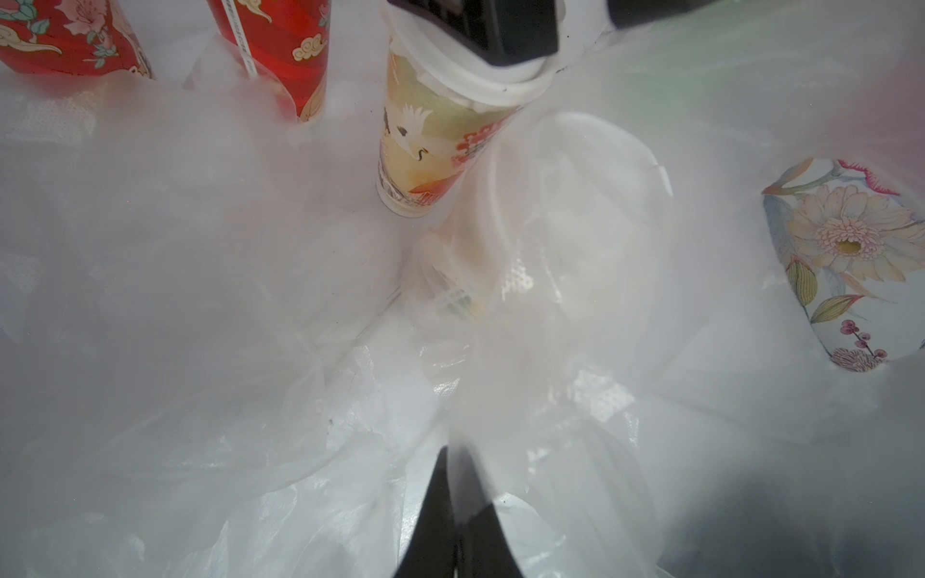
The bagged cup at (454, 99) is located 12.8 centimeters from the end effector's fingertips.
